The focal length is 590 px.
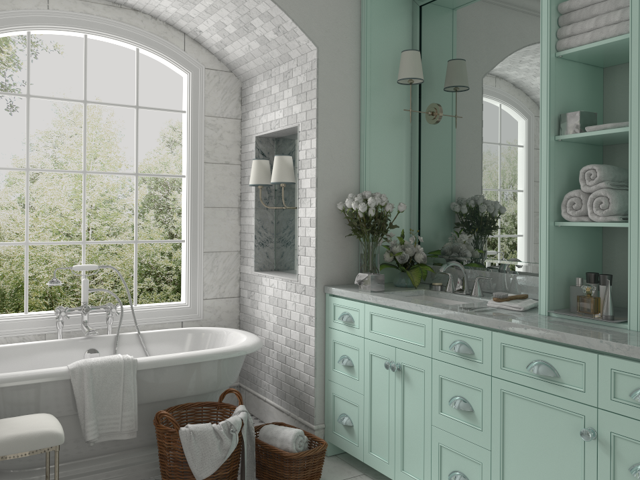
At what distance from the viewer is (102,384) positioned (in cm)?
335

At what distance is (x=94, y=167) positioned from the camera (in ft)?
30.2

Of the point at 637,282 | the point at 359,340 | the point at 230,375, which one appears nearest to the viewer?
the point at 637,282

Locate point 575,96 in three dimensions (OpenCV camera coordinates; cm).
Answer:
(128, -72, 295)

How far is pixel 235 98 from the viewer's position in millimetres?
4938

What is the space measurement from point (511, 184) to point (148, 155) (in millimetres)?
7312

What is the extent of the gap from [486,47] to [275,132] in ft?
5.40

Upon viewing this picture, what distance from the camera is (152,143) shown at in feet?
31.7

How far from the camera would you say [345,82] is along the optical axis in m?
4.07

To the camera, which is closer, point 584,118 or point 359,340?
point 584,118

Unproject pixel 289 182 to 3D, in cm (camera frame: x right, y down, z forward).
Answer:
(-22, -41, 422)

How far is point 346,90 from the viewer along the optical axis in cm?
408

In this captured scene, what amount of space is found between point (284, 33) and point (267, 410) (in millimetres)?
2802

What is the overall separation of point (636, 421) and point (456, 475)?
104 cm

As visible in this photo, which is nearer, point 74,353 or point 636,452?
point 636,452

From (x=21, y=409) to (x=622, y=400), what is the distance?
9.67 ft

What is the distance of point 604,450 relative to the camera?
2.34 metres

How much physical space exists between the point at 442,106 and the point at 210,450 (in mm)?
2633

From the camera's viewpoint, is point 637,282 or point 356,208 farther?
point 356,208

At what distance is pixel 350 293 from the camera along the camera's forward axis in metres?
3.77

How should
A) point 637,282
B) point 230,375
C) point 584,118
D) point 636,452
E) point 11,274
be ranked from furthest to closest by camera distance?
point 11,274 → point 230,375 → point 584,118 → point 637,282 → point 636,452

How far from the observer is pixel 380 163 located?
13.7 ft

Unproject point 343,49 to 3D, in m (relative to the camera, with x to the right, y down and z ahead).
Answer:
(0.16, -1.32, 4.05)
